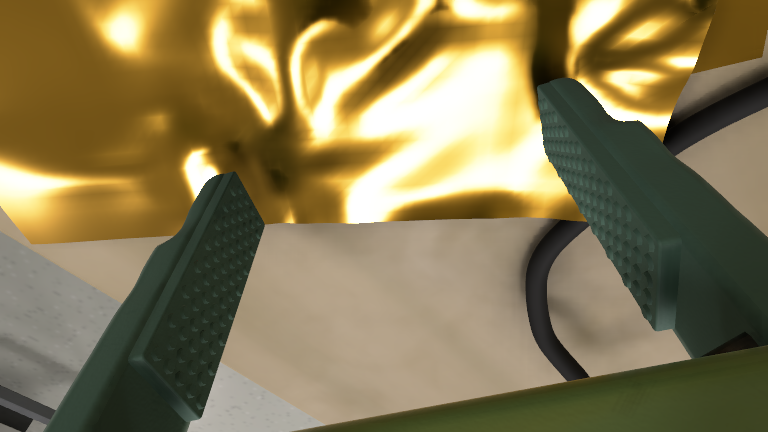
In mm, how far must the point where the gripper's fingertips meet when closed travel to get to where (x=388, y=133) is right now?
8

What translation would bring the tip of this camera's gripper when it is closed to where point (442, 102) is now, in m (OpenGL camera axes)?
(0.016, 0.016, 0.003)

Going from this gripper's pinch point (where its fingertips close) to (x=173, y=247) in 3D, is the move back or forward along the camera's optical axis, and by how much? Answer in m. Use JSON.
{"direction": "back", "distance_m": 0.030}

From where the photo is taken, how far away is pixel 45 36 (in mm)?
131

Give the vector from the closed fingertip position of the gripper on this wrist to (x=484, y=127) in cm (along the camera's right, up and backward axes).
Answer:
(3.0, 1.0, -0.2)

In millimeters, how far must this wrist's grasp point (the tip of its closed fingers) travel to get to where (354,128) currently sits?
14

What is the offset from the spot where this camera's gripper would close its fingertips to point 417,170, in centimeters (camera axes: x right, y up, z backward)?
(1.0, -0.3, -1.0)

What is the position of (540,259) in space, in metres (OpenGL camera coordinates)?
(0.057, -0.016, -0.171)

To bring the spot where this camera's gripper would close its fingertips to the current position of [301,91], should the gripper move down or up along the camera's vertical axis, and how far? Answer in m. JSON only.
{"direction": "up", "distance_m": 0.018}

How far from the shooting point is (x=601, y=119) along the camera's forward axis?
0.10 metres

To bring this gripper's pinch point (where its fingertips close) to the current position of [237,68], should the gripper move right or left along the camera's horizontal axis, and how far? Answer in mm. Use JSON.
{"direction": "left", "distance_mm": 43}

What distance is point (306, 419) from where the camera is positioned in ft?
5.07

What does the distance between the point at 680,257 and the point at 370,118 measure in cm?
9.3

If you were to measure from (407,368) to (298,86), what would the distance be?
0.464 feet

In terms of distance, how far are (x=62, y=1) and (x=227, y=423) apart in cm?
166.5

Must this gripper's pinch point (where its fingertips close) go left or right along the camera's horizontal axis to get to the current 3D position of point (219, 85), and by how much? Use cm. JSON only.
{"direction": "left", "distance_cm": 5.0}

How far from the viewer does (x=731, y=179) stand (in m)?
0.16

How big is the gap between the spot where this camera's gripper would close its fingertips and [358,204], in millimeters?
23

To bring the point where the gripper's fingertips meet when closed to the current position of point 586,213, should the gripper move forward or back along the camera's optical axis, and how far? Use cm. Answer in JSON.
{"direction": "back", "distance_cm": 3.6}

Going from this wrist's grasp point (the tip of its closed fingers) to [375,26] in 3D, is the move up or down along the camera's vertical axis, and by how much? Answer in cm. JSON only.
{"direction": "up", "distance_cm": 3.3}
